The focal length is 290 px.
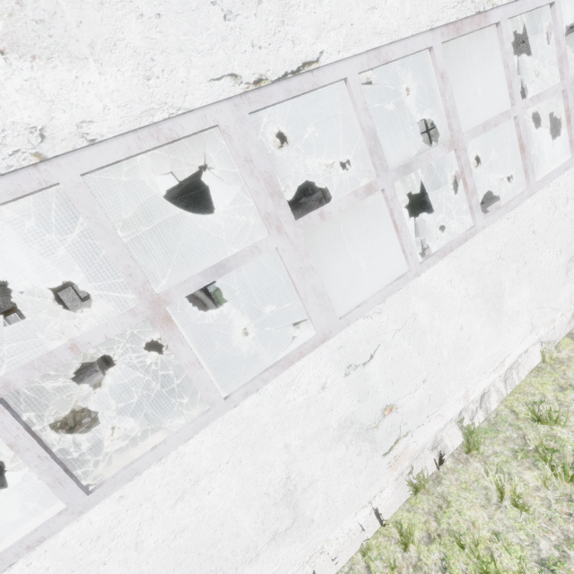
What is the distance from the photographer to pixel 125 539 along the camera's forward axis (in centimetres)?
250

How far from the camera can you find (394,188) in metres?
3.31

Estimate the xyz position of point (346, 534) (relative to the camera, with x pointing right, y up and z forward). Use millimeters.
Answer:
(735, -3056, 3537)

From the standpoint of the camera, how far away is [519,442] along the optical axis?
394 centimetres

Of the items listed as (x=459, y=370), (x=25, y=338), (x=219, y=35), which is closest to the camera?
(x=219, y=35)

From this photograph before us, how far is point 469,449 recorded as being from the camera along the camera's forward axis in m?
4.05

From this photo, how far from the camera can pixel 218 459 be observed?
2.77 metres

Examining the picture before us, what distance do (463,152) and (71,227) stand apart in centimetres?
1512

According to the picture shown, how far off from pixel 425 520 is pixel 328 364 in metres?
2.49

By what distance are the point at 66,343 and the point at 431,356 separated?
3.99 metres

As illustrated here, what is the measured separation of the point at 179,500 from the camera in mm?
2658

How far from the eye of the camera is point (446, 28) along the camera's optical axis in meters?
3.37

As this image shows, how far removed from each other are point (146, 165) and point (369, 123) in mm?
8739

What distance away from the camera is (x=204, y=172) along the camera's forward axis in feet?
49.5

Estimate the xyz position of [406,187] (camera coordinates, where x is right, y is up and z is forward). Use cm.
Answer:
(576, 477, 1381)

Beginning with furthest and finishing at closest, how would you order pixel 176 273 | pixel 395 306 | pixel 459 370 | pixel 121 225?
pixel 121 225 → pixel 176 273 → pixel 459 370 → pixel 395 306

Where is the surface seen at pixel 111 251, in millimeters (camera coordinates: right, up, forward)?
(-1384, 280, 2266)

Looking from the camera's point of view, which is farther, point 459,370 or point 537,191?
point 537,191

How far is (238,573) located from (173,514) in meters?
1.09

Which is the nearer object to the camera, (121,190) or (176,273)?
(121,190)

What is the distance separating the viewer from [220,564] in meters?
2.89

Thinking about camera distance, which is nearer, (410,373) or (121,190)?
(410,373)

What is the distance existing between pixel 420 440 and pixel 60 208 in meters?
12.0
